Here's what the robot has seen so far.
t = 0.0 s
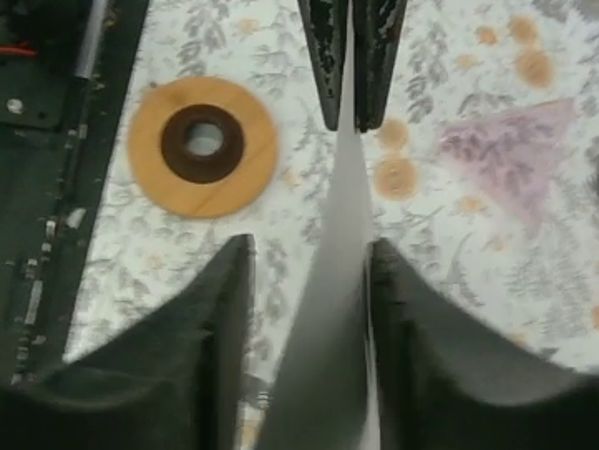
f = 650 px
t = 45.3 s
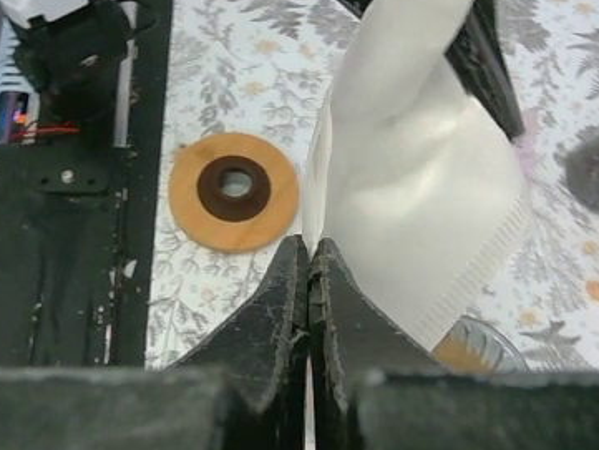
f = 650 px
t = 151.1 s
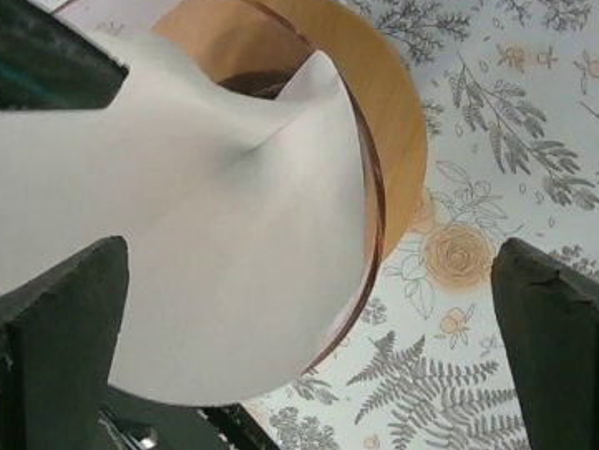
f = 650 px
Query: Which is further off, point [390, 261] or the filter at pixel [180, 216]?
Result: Point [390, 261]
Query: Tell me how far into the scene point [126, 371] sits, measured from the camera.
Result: 7.1 in
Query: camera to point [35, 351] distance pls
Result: 4.1 in
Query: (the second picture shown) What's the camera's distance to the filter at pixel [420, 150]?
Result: 5.9 in
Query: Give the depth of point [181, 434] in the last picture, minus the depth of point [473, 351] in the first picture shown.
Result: 14.9 in
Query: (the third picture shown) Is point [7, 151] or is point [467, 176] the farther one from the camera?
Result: Point [467, 176]
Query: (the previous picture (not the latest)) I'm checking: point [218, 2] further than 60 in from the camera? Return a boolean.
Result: False
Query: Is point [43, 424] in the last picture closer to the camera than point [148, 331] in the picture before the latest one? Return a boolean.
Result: True
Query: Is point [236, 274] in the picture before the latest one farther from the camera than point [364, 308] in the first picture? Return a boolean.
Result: True
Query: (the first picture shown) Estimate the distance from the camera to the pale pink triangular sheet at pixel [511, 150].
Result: 22.5 in
